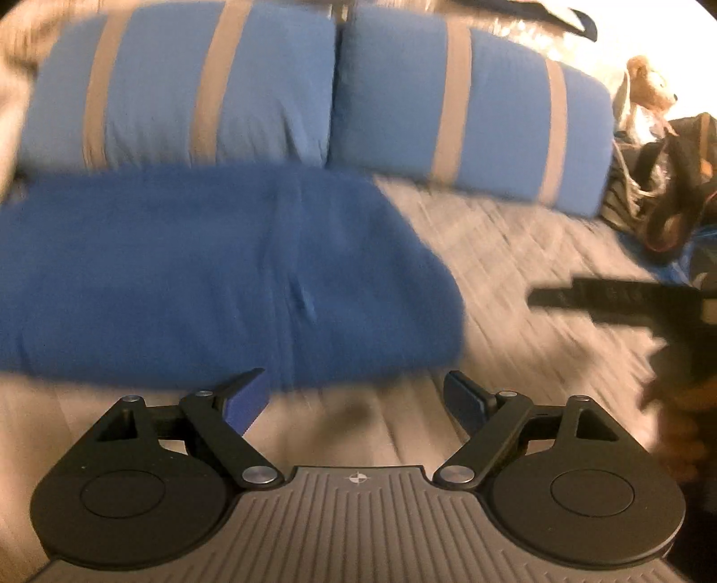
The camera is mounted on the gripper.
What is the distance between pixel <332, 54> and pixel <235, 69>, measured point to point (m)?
0.157 m
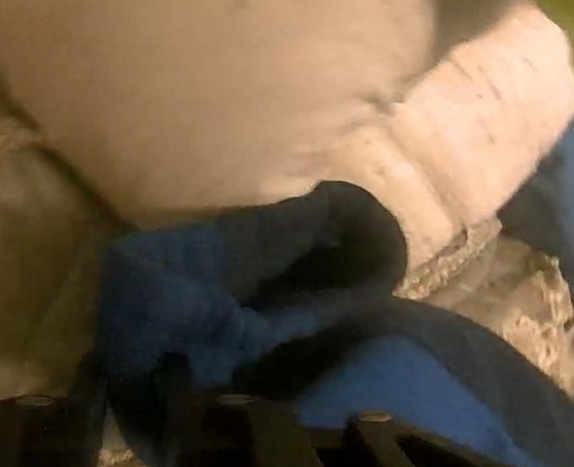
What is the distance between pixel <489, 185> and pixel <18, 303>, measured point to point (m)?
0.250 m
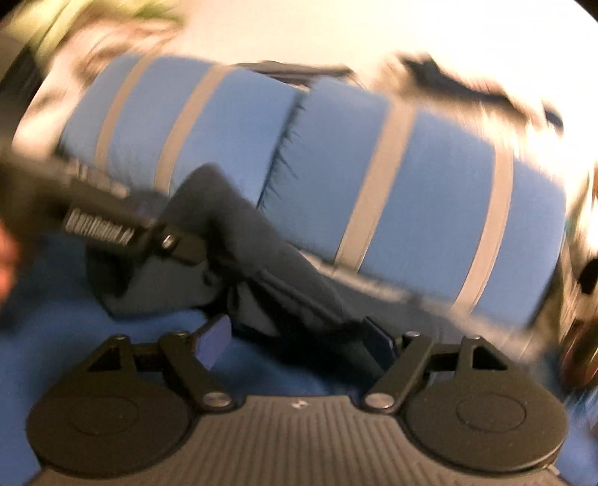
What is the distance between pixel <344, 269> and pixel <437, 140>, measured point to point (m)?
0.264 m
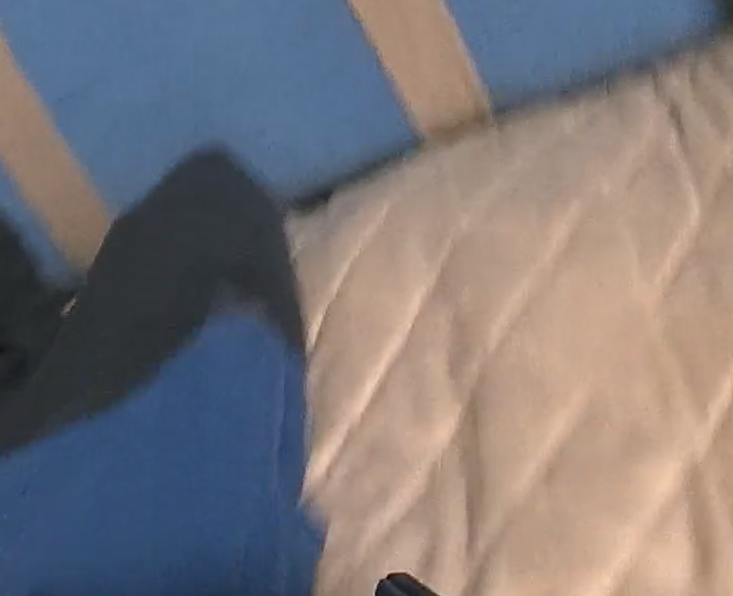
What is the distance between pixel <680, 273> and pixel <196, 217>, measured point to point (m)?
0.199 m
